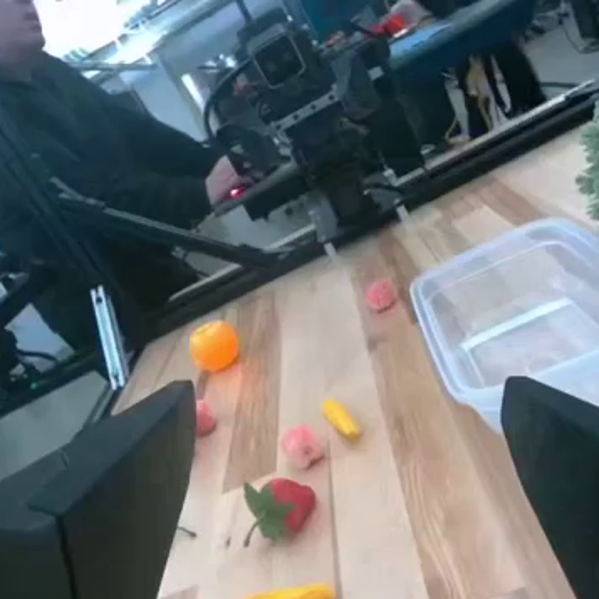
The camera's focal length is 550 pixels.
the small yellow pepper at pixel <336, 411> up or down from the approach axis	down
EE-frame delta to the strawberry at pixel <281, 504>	left 0.022 m, then down 0.169 m, then forward 0.167 m
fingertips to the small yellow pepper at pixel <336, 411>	0.301 m
